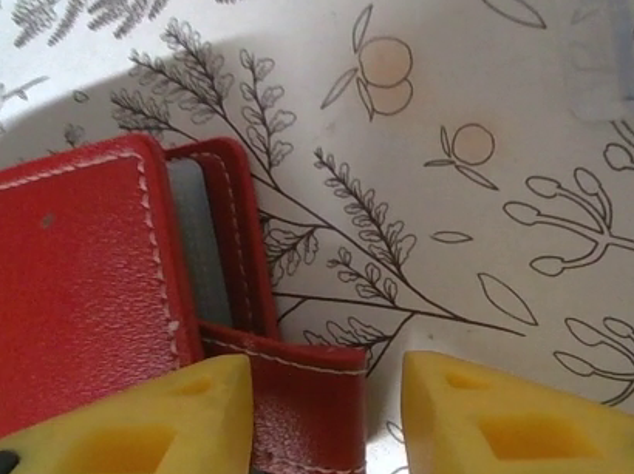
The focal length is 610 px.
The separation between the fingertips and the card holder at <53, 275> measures 5.4 centimetres.
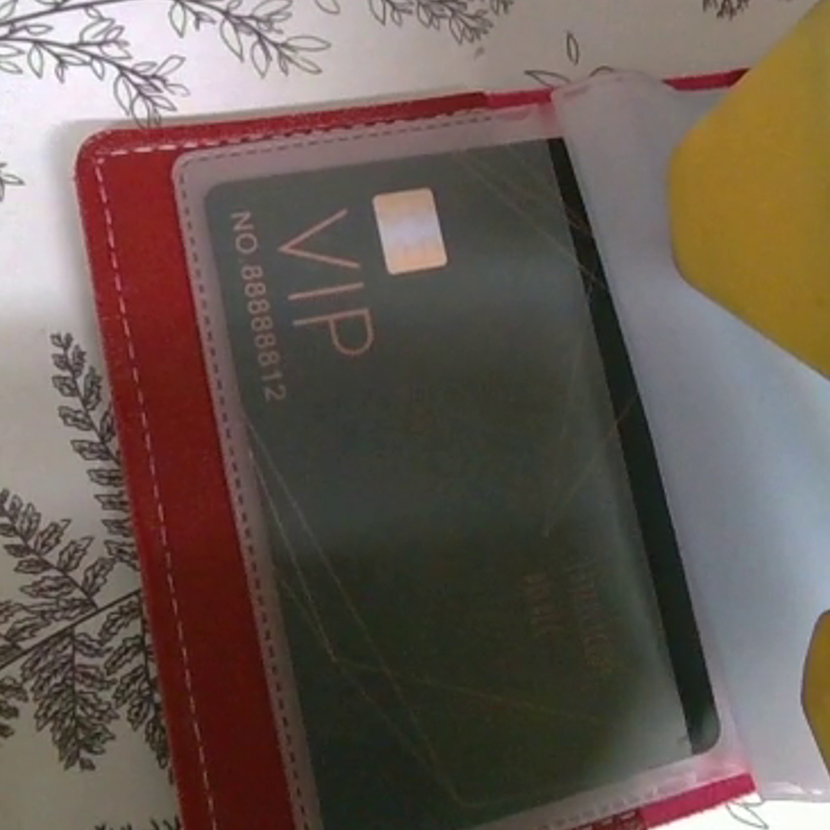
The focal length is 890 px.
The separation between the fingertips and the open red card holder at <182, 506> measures 3.2 centimetres.
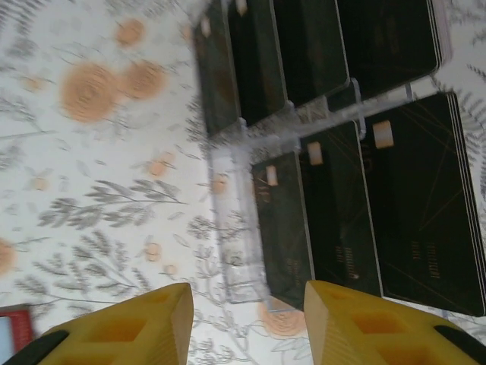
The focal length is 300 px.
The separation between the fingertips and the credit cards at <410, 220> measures 7.5 centimetres.
